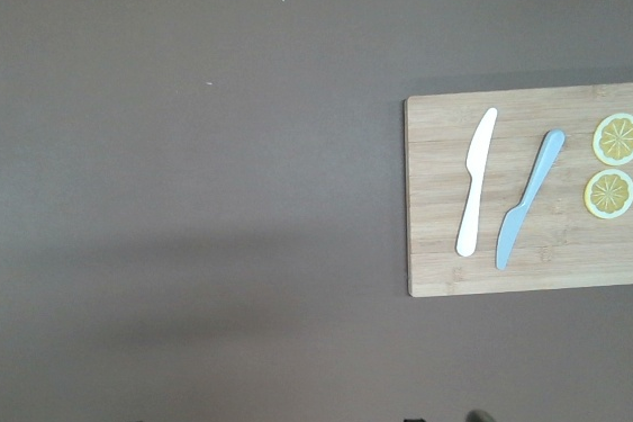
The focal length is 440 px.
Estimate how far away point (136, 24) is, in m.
0.495
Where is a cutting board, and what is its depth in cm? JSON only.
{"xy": [435, 198], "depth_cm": 51.2}
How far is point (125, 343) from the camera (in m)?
0.557
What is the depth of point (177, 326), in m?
0.554
